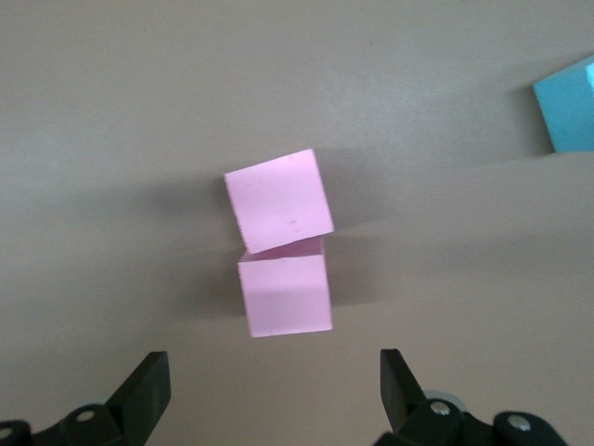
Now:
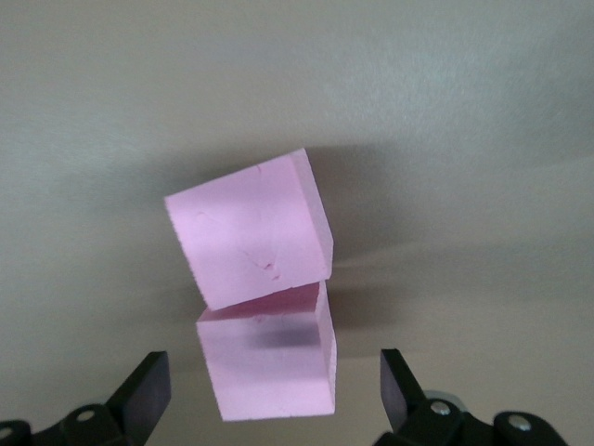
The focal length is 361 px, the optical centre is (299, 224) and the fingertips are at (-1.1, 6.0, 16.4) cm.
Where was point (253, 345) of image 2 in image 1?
[278, 278]
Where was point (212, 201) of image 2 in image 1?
[257, 177]
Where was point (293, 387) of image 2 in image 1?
[304, 311]
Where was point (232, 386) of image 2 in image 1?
[261, 310]
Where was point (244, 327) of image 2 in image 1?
[272, 265]
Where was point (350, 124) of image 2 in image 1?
[345, 134]
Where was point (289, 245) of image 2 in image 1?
[307, 209]
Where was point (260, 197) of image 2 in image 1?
[289, 176]
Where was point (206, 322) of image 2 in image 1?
[245, 262]
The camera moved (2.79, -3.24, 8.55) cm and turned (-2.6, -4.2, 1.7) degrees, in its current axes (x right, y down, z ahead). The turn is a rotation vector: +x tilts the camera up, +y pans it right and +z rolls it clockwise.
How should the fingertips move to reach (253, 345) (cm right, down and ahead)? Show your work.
Match in image 1: (278, 278)
Lens distortion: small
Corrected for the turn = (278, 278) rotated by (2.6, 4.2, -1.7) degrees = (306, 261)
Disparity in y = 261 - 345 = -84 px
Pixels from centre = 261 - 224 = 37 px
Depth = (focal length * move down - pixels from centre * move ahead) / disparity = (361 * (-3.24) - 37 * 8.55) / (-84) = (-1169.64 - 316.35) / (-84) = -1485.99 / (-84) = 17.7 cm
Right of the camera = (x - centre x) * depth / focal length = (253 - 299) * 17.7 / 361 = -2.3 cm
Down from the camera = (y - centre y) * depth / focal length = (345 - 224) * 17.7 / 361 = 5.9 cm
Offset = (right, down, depth) - fingertips = (-2.3, 5.9, 17.7) - (-1.1, 6.0, 16.4) = (-1.2, -0.1, 1.3) cm
Would closing now pinch that exact spot? maybe
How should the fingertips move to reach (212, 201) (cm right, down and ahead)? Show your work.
Match in image 1: (257, 177)
Lens distortion: small
Corrected for the turn = (257, 177) rotated by (2.6, 4.2, -1.7) degrees = (282, 161)
Disparity in x = 282 - 212 = 70 px
Pixels from centre = 282 - 299 = -17 px
Depth = (focal length * move right - pixels from centre * move ahead) / disparity = (361 * 2.79 - (-17) * 8.55) / 70 = (1007.19 - (-145.35)) / 70 = 1152.54 / 70 = 16.5 cm
Right of the camera = (x - centre x) * depth / focal length = (212 - 299) * 16.5 / 361 = -4.0 cm
Down from the camera = (y - centre y) * depth / focal length = (201 - 224) * 16.5 / 361 = -1.1 cm
Offset = (right, down, depth) - fingertips = (-4.0, -1.1, 16.5) - (-1.1, 6.0, 16.4) = (-2.9, -7.1, 0.1) cm
Would closing now pinch that exact spot? no
